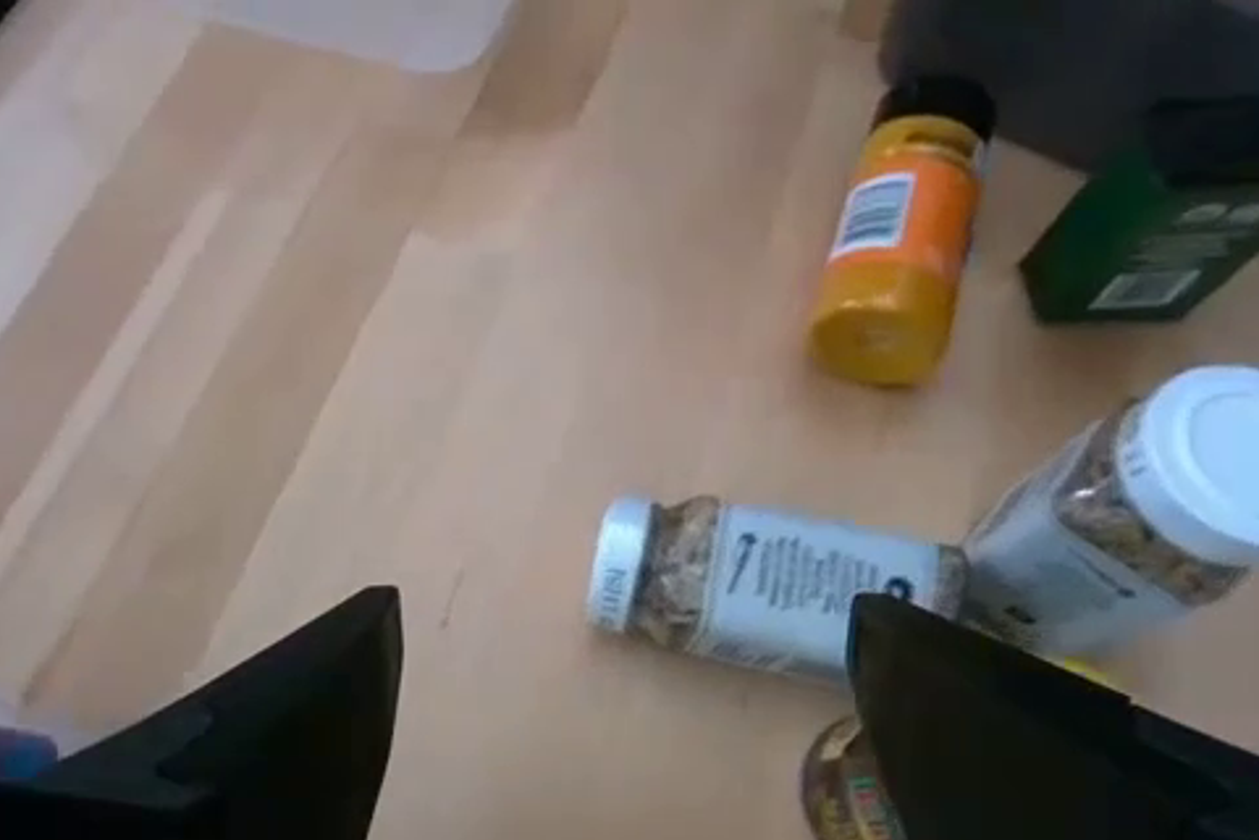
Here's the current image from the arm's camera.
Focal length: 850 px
Is the orange bottle's width bigger than 3 cm? Yes.
So how far away from us is the orange bottle in this picture? 28.5 cm.
